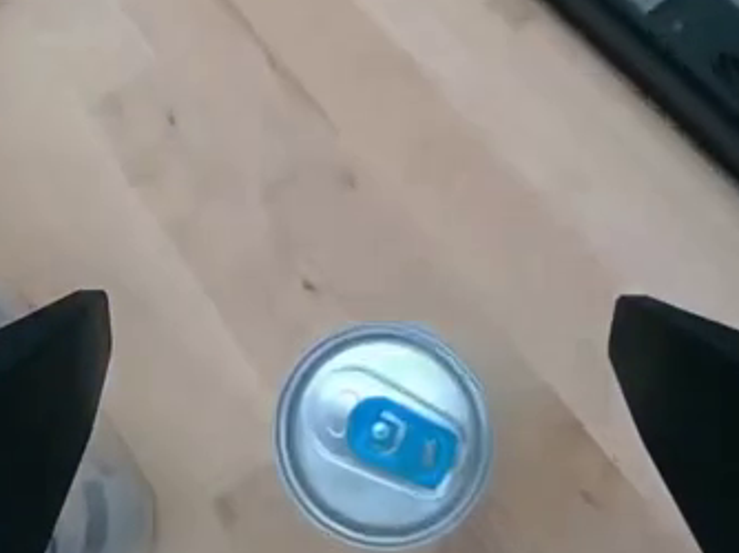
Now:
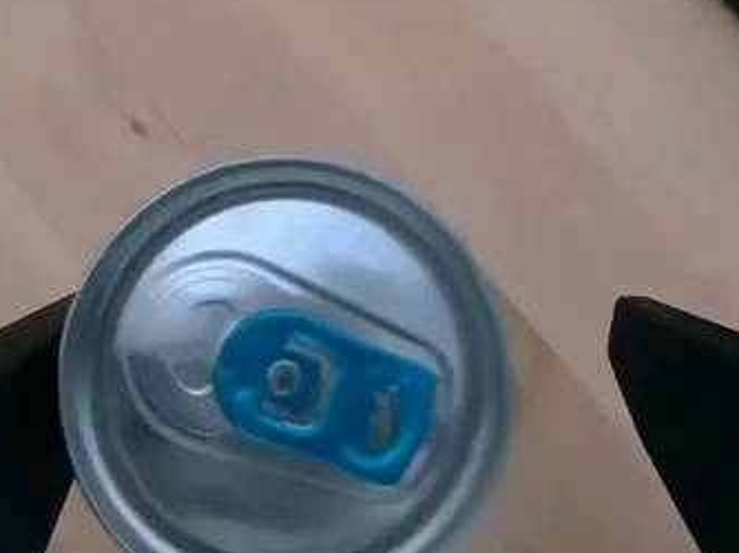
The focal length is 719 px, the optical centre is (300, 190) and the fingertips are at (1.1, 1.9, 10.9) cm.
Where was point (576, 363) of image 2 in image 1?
[629, 471]
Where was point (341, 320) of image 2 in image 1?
[409, 403]
